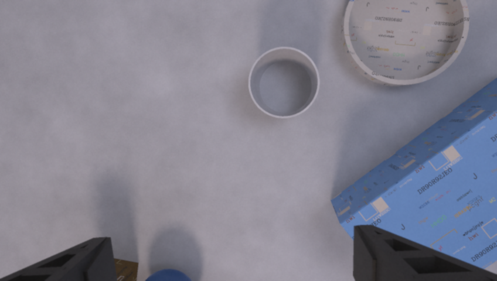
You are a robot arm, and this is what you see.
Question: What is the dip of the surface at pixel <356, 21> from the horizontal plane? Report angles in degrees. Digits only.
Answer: 0

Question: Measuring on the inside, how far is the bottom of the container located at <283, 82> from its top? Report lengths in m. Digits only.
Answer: 0.054

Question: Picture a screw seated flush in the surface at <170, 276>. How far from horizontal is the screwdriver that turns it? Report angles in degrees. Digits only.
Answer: 13

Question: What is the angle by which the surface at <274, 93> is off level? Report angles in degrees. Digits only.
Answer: 0

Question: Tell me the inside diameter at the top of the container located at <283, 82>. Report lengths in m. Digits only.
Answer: 0.055

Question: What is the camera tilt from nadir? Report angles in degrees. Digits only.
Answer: 8

